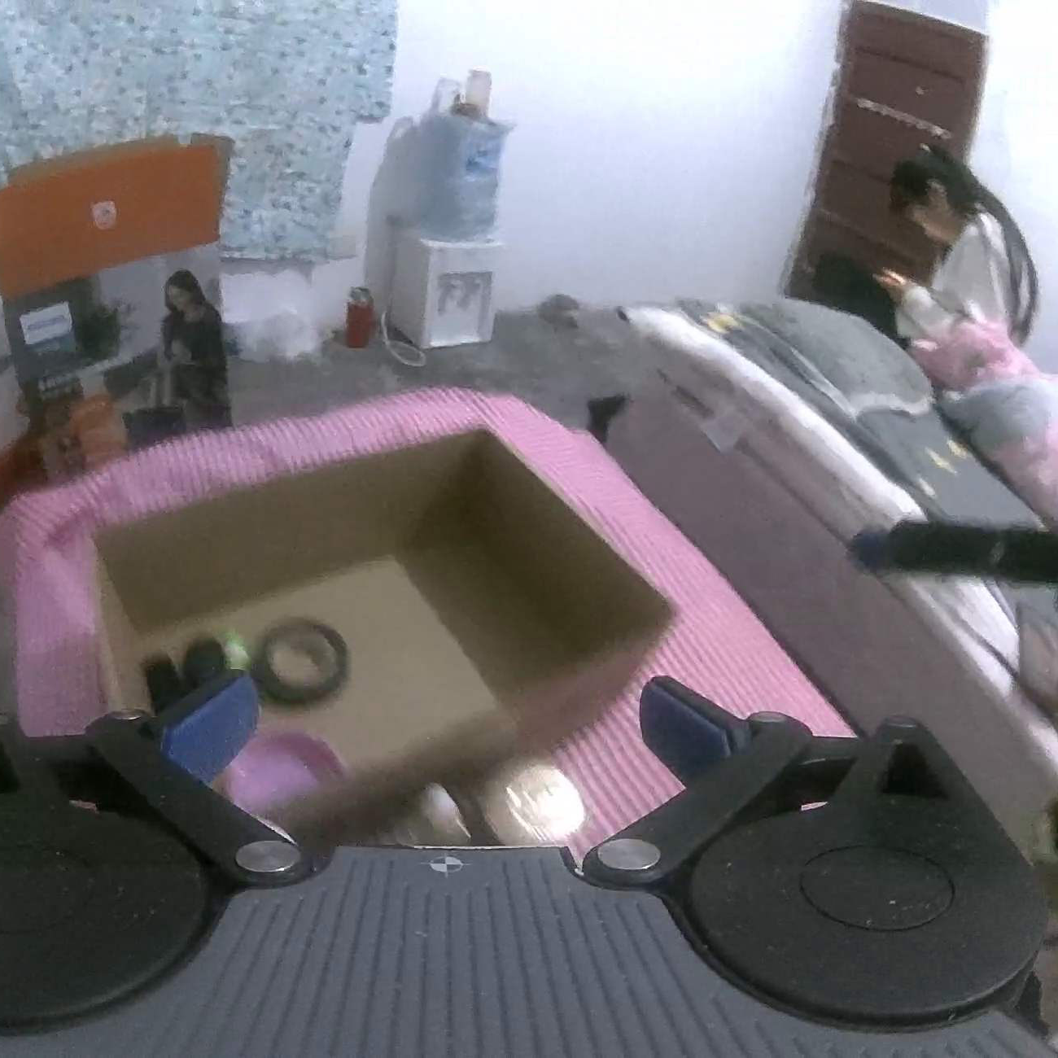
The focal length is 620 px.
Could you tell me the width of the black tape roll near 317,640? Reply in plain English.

The width across the black tape roll near 317,640 works out to 2.6 inches.

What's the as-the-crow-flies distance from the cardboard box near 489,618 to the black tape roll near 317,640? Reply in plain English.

distance from the cardboard box near 489,618 to the black tape roll near 317,640 is roughly 5.2 inches

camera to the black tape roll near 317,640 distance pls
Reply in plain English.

The black tape roll near 317,640 sits 16.8 inches from the camera.

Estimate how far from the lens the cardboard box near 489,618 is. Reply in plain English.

The range from the camera to the cardboard box near 489,618 is 18.4 inches.

